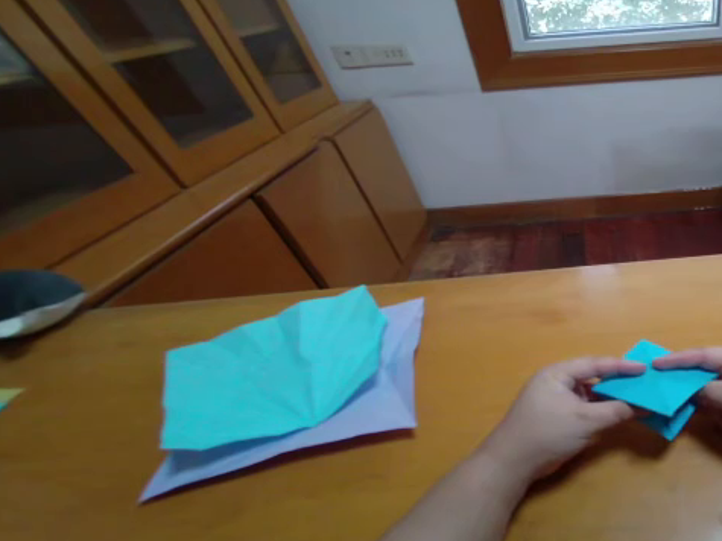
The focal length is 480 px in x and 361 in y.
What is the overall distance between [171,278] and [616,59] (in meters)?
1.411

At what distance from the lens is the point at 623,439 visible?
0.368 meters

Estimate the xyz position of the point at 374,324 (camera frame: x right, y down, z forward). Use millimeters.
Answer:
(17, 79, 608)

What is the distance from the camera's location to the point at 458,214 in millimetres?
2041

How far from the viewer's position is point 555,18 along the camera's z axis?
4.221 meters

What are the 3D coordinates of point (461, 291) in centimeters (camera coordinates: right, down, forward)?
(10.9, 3.7, 60.1)

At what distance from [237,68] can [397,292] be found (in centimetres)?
107.0

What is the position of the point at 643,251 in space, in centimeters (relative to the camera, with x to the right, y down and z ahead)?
(97.2, -6.0, 157.9)

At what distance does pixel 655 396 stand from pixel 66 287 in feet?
2.428

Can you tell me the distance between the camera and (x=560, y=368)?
1.183ft

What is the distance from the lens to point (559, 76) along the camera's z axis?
1443mm

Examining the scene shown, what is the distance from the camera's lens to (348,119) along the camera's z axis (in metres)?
1.566

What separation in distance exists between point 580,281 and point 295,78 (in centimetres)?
165.0

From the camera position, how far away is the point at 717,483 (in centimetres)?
31.0

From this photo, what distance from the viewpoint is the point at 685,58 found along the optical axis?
1.236 metres

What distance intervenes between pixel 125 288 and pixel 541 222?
53.99 inches

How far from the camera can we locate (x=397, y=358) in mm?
547
